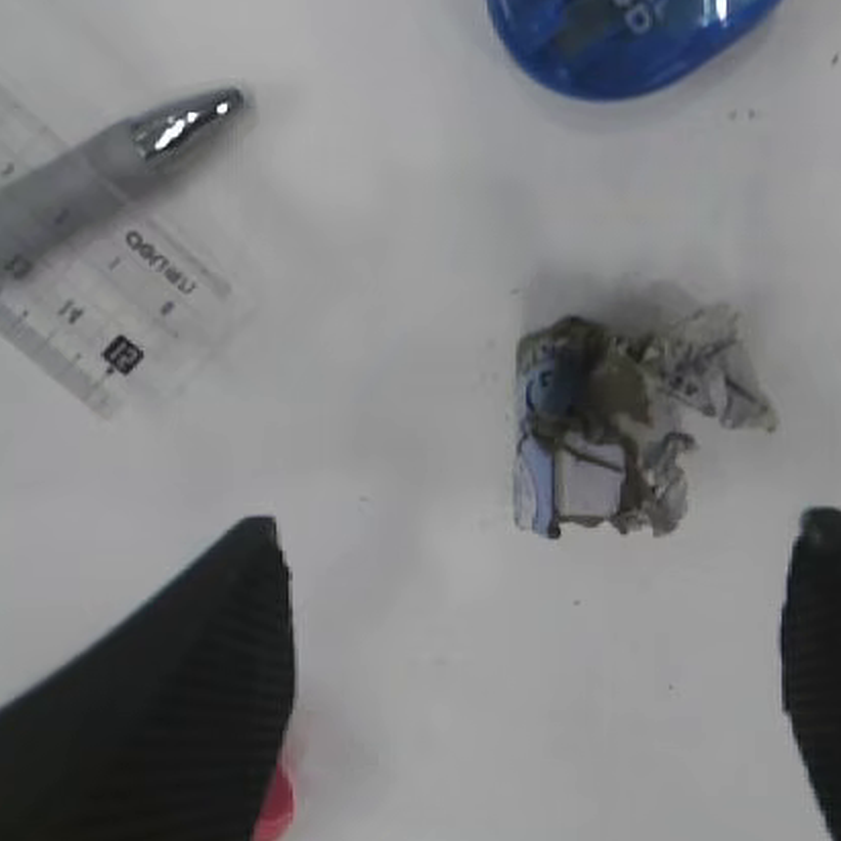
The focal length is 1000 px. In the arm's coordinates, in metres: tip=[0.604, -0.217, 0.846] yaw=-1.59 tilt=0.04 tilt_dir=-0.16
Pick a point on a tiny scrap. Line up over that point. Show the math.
Tiny scrap: pixel (604, 395)
Going straight down, the gripper lands at: (527, 418)
Error right in the picture ~ 0.012 m
Error up in the picture ~ 0.001 m
Picture right, in the arm's axes = (cos(yaw), sin(yaw)) = (cos(-1.59), sin(-1.59)) = (-0.019, -1.000)
Picture up, in the arm's axes = (-sin(yaw), cos(yaw)) = (1.000, -0.019)
Move = error right * picture right + error up * picture up = 0.012 * (-0.019, -1.000) + 0.001 * (1.000, -0.019) = (0.001, -0.012) m
New position = tip + move = (0.604, -0.217) + (0.001, -0.012) = (0.605, -0.229) m
Distance to move = sqrt(0.001**2 + (-0.012)**2) = 0.012 m
Lined up already (within 0.02 m)? 0.012 < 0.02, so yes
